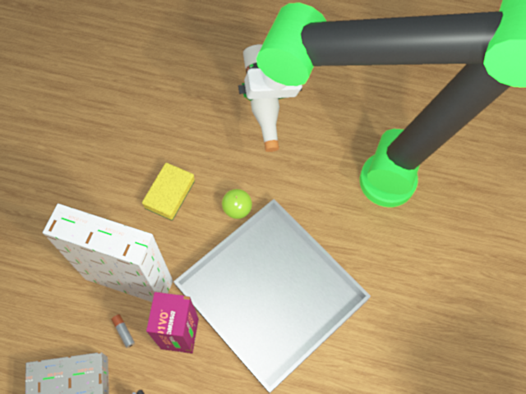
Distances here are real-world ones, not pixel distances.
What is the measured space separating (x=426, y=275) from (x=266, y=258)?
0.355m

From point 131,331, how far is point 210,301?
6.97 inches

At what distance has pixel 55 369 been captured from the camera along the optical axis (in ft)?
3.832

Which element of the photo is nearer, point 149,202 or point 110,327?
point 110,327

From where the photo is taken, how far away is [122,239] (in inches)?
40.72

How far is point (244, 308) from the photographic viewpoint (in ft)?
4.188

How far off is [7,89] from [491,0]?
130.2cm

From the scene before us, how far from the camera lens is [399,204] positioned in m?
1.370

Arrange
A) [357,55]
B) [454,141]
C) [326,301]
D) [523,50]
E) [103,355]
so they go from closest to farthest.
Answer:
[523,50] → [357,55] → [103,355] → [326,301] → [454,141]

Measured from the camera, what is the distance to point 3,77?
151.5 cm

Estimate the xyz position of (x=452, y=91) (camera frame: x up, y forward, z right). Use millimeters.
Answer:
(178, 1008, 320)

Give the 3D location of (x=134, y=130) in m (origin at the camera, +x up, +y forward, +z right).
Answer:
(0.163, 1.456, -0.314)

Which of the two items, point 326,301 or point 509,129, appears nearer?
point 326,301

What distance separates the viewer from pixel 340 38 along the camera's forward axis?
3.233ft

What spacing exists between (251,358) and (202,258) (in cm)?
23.3

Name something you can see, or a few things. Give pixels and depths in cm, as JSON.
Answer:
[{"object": "tray", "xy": [271, 294], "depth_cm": 129.0}, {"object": "box", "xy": [109, 253], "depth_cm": 102.4}]

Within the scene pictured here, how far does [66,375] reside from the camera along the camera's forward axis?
116.4 centimetres

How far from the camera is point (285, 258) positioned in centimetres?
132.3
